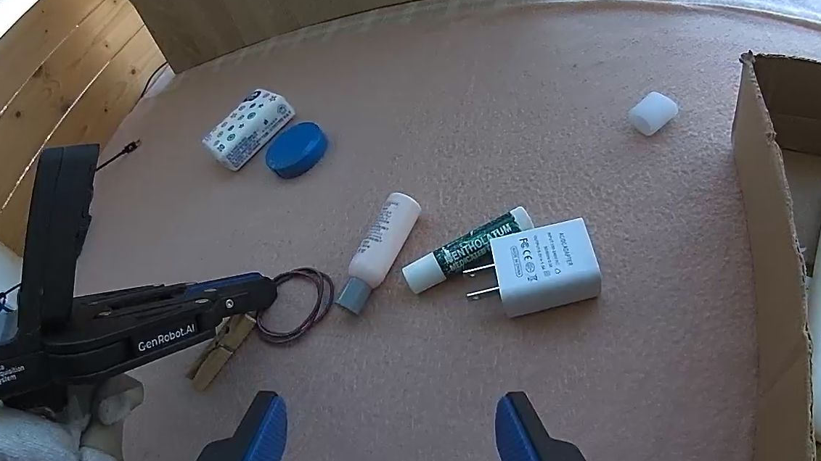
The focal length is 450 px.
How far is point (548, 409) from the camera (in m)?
0.181
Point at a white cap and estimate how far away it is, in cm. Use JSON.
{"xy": [421, 274], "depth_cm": 22.4}
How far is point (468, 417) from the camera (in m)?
0.193
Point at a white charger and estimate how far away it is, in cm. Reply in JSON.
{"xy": [546, 267], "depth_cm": 18.8}
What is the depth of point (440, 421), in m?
0.198
